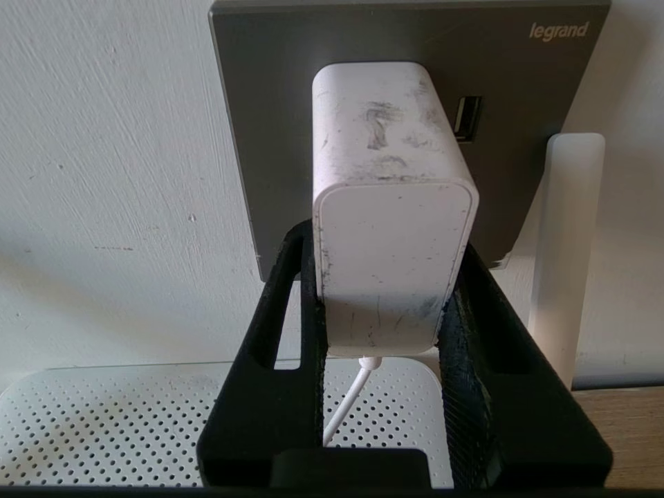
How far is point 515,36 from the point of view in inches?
4.13

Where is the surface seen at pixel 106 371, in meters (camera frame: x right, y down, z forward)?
(-0.114, 0.062, 0.225)

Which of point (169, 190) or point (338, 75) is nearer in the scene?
point (338, 75)

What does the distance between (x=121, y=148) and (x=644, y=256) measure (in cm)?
20.3

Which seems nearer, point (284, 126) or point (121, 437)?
point (284, 126)

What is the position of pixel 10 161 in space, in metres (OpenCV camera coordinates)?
(-0.100, -0.027, 0.138)

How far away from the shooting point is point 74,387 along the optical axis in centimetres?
22.0

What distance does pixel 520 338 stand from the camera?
0.280ft

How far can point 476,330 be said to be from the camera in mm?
89

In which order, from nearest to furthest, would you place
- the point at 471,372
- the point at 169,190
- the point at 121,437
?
the point at 471,372, the point at 169,190, the point at 121,437

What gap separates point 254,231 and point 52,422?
0.492ft

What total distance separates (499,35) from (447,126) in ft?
0.100

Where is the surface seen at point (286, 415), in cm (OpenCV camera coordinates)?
(-0.8, 2.7, 7.3)

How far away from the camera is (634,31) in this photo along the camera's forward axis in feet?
0.380

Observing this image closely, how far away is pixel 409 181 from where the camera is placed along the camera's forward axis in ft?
0.268

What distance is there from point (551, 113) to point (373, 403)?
0.143 m

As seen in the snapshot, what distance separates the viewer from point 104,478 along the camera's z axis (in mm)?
190

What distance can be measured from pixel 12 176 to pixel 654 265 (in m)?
0.246

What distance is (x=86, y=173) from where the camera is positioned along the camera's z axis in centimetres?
14.1

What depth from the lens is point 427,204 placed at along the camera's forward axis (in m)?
0.085

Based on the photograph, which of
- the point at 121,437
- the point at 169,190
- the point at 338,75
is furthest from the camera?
the point at 121,437

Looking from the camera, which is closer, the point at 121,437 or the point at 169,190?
the point at 169,190

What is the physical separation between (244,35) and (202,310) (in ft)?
0.405
